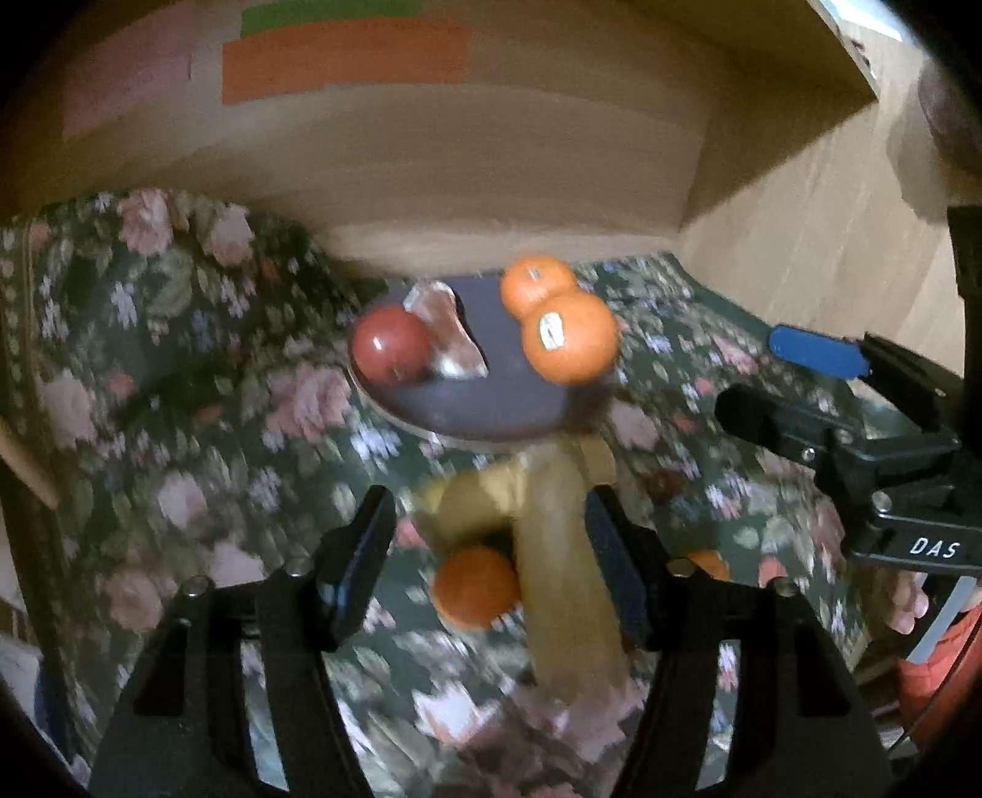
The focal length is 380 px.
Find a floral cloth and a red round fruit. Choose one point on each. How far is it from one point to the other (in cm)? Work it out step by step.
Floral cloth: pixel (175, 378), depth ~ 18.9 cm
Red round fruit: pixel (390, 342), depth ~ 20.6 cm
Offset across the image ~ 15.7 cm
Depth offset = 20.6 - 18.9 = 1.7 cm
Straight-line distance = sqrt(offset across the image**2 + depth offset**2) = sqrt(15.7**2 + 1.7**2) = 15.8 cm
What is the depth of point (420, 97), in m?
0.24
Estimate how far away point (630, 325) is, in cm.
33.8
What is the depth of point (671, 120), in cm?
31.0
